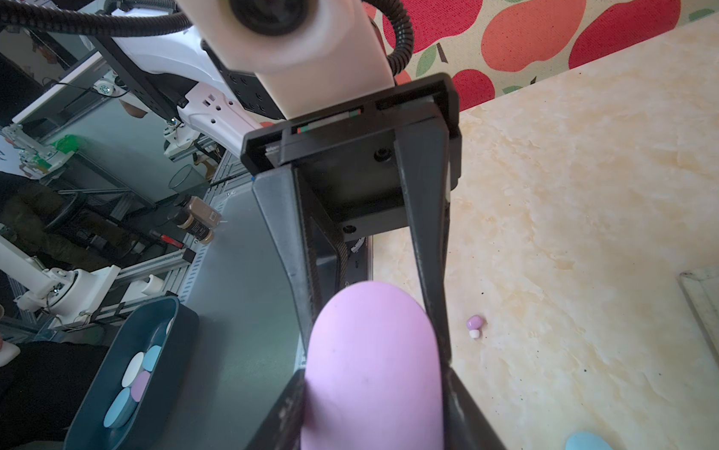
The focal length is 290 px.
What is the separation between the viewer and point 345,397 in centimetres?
7.9

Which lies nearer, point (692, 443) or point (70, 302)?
point (692, 443)

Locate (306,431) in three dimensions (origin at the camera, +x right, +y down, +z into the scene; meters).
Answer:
(-0.015, 0.054, 0.081)

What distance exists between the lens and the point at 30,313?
81.3 cm

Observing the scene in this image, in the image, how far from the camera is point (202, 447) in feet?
1.487

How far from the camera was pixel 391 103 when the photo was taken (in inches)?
5.17

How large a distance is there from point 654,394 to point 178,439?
639 mm

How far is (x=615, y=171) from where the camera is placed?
1.299 ft

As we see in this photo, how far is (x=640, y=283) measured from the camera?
315mm

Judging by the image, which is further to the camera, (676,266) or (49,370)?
(49,370)

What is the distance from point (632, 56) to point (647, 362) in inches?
19.79

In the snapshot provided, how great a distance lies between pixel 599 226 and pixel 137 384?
0.803 meters

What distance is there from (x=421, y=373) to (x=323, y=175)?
89mm

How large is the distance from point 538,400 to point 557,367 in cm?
4.0

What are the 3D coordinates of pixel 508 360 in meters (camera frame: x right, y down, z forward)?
(0.177, 0.149, 0.335)

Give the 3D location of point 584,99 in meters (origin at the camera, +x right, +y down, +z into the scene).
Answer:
(0.396, -0.205, 0.486)

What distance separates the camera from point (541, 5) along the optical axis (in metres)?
0.516

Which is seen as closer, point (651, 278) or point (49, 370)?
point (651, 278)

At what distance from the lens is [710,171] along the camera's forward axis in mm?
342

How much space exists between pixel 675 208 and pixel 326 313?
1.549ft

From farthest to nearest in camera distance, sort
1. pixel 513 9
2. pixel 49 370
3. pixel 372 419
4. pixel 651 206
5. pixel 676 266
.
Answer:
pixel 49 370 → pixel 513 9 → pixel 651 206 → pixel 676 266 → pixel 372 419

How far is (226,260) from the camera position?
2.286ft

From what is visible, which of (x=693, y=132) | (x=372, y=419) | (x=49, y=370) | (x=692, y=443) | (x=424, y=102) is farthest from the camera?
(x=49, y=370)
